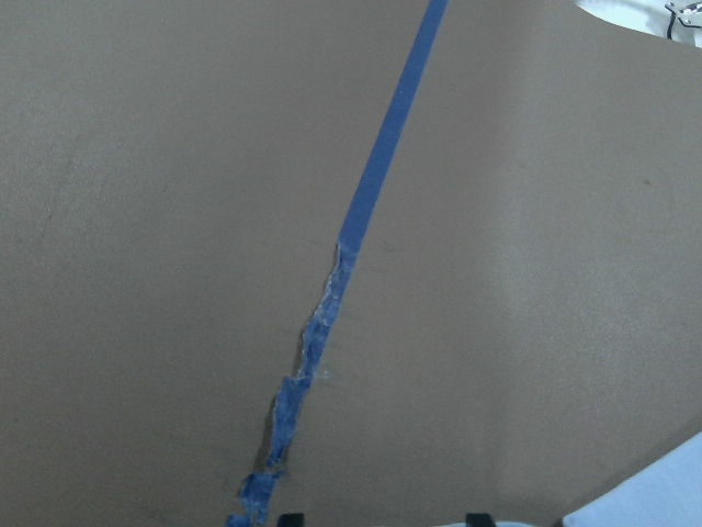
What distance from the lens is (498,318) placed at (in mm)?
196

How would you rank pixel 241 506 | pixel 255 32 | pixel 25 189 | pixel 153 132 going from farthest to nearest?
1. pixel 255 32
2. pixel 153 132
3. pixel 25 189
4. pixel 241 506

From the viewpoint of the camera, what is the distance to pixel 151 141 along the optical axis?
8.84 inches

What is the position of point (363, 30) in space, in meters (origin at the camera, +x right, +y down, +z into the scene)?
(0.006, -0.127, 0.274)

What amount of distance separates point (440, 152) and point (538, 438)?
0.13m

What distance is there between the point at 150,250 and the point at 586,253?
0.18 m

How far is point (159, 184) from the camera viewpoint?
21.3 centimetres

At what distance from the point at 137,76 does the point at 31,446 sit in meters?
0.17

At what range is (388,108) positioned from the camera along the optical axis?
0.809 ft

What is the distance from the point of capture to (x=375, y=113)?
244 millimetres

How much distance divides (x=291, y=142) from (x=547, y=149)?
12.1 cm

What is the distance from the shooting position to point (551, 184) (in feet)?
0.76

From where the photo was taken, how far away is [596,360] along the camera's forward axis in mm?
191

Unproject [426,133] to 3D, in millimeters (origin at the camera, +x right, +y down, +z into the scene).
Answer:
(35, -63, 240)

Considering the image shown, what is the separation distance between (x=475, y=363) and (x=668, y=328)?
0.267 feet

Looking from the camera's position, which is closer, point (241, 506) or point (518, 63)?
point (241, 506)

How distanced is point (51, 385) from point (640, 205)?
247 millimetres

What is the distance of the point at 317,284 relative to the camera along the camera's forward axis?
7.73 inches

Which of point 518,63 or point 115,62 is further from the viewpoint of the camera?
point 518,63

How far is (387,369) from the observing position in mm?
182

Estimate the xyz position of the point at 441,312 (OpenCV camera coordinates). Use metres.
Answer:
(0.034, 0.018, 0.195)

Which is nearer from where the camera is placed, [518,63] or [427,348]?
[427,348]

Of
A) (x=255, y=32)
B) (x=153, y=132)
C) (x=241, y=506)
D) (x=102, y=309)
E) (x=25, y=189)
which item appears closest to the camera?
(x=241, y=506)
